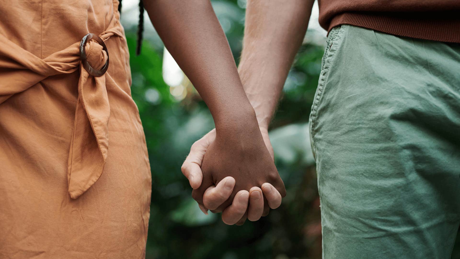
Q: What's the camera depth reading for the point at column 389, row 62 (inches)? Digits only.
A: 31.1
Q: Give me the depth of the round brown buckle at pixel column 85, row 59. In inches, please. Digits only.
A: 30.2
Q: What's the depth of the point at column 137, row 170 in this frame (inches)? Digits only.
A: 32.4
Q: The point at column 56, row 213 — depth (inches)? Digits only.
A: 29.2
